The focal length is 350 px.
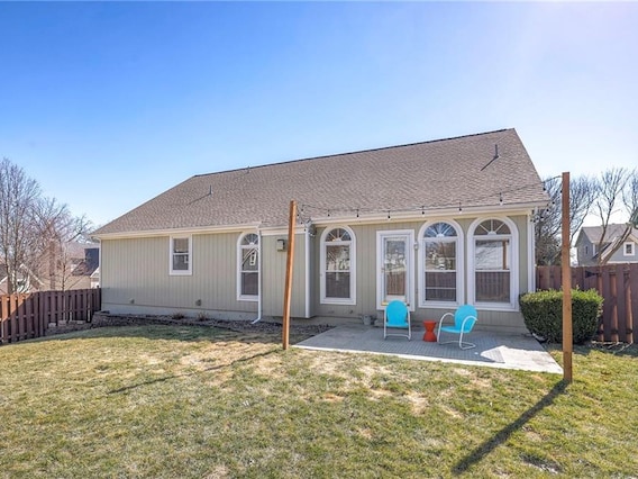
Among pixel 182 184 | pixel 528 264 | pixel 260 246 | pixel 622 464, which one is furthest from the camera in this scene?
pixel 182 184

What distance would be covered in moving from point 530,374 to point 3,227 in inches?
1099

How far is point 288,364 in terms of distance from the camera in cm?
568

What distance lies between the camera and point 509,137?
11.5 meters

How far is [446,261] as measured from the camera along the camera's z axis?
8.74 m

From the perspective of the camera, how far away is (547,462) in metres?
2.97

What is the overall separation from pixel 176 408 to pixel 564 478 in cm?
376

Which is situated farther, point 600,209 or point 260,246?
point 600,209

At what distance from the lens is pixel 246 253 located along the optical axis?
1091cm

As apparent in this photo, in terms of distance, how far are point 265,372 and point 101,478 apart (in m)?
2.66

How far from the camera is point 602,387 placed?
15.2 feet

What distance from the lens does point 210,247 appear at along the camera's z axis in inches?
450

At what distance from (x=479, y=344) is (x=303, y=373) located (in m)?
3.80

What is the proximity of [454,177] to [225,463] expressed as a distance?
9.32m

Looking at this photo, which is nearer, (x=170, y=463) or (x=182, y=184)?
(x=170, y=463)

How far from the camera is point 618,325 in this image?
722 cm

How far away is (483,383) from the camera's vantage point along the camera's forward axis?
468 centimetres

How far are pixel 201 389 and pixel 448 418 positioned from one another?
3043 mm

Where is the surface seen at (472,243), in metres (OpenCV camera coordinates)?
(3.66, 0.09, 8.46)

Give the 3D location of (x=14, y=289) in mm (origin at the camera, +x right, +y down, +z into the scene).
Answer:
(-18823, 3077, 21637)

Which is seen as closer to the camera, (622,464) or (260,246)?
(622,464)

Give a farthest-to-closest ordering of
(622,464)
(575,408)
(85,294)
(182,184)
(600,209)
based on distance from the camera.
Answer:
(600,209) → (182,184) → (85,294) → (575,408) → (622,464)

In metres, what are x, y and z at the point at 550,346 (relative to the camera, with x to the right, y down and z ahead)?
(4.40, 2.04, 6.73)
